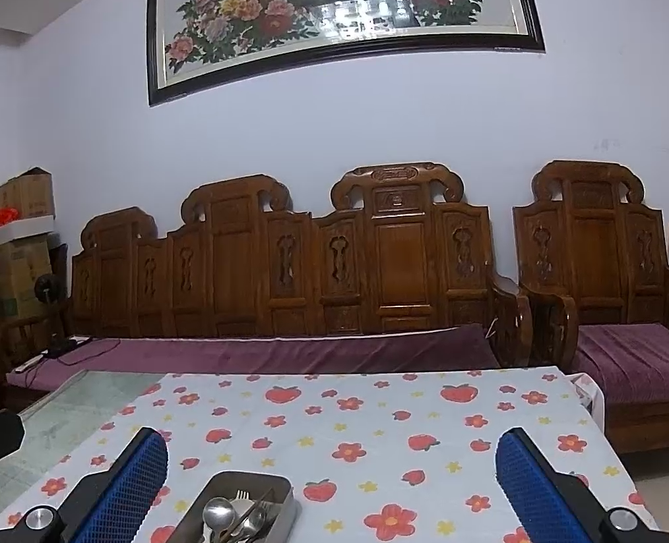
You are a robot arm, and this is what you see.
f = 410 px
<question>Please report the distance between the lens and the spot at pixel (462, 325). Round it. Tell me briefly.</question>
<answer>The depth of the spot at pixel (462, 325) is 148 cm.</answer>
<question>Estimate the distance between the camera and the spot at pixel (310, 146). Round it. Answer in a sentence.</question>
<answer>From the lens, the spot at pixel (310, 146) is about 164 cm away.</answer>
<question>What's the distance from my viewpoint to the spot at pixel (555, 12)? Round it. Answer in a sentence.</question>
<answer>In this image, the depth of the spot at pixel (555, 12) is roughly 131 cm.</answer>
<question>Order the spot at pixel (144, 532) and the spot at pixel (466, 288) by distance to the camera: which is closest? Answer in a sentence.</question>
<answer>Between the spot at pixel (466, 288) and the spot at pixel (144, 532), the nearer to the camera turns out to be the spot at pixel (144, 532).</answer>
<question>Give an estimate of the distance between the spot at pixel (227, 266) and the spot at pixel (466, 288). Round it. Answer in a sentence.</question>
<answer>Measured point to point, the spot at pixel (227, 266) and the spot at pixel (466, 288) are 99 cm apart.</answer>
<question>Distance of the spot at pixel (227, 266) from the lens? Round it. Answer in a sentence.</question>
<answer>The range from the camera to the spot at pixel (227, 266) is 172 cm.</answer>
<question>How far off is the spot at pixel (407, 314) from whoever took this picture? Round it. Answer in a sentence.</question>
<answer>The distance from the camera to the spot at pixel (407, 314) is 153 cm.</answer>
